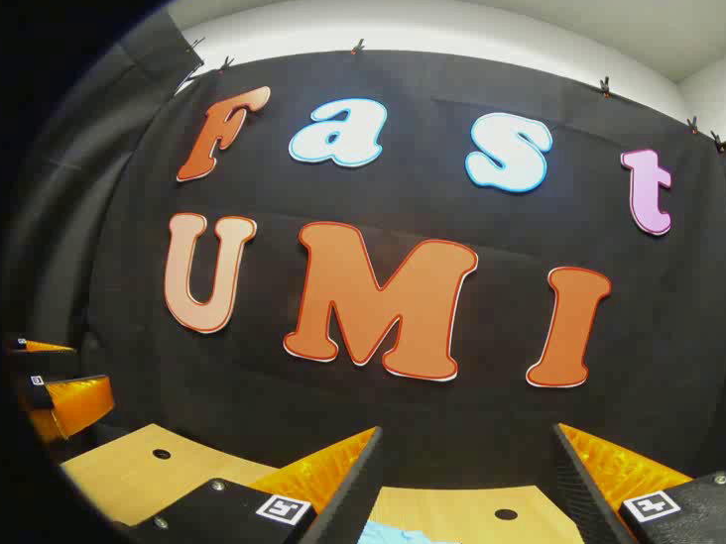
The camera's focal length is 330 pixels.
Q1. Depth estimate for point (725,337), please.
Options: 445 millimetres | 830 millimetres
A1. 445 millimetres

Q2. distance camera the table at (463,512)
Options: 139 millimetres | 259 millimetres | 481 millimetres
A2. 481 millimetres

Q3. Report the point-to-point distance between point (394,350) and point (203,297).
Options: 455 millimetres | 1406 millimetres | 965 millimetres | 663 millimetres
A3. 455 millimetres

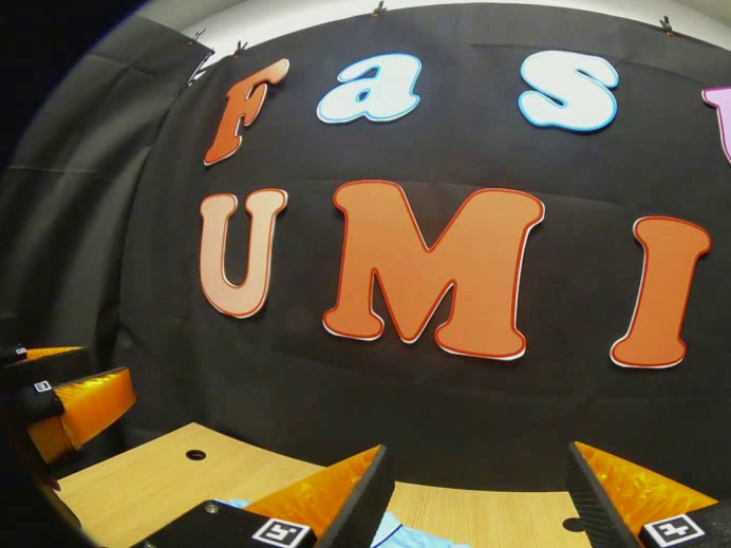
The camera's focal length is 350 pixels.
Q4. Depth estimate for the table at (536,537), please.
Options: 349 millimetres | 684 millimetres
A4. 349 millimetres

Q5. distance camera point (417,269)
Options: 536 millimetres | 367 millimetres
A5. 536 millimetres

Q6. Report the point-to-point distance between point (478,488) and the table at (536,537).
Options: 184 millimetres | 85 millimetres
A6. 184 millimetres

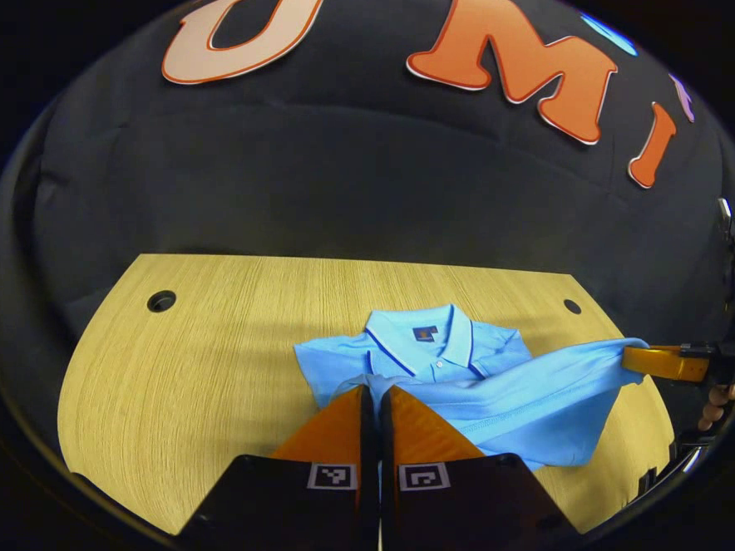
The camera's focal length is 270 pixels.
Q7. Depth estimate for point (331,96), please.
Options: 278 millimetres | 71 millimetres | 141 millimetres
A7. 278 millimetres

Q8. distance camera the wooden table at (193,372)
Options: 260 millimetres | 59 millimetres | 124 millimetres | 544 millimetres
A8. 260 millimetres

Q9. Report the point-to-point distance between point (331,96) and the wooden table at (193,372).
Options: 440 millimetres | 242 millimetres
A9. 440 millimetres

